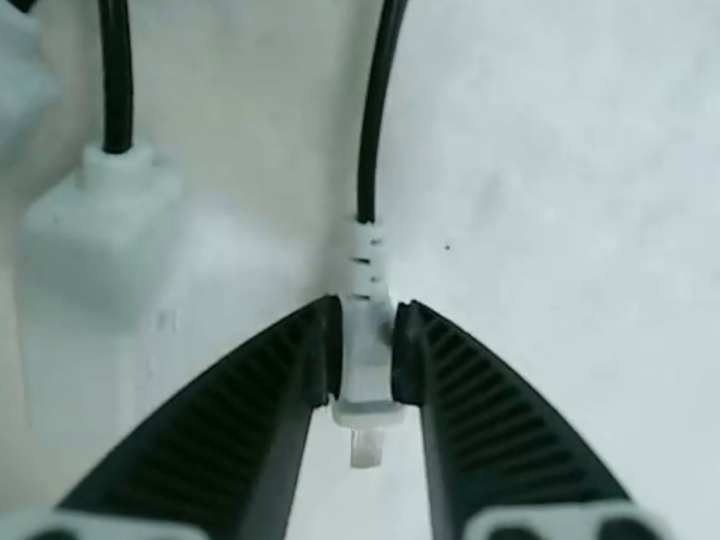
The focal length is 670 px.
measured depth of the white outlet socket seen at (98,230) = 10.4 centimeters
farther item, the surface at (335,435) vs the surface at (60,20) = the surface at (335,435)
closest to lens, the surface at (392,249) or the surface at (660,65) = the surface at (660,65)
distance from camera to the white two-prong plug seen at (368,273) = 12.8 centimeters
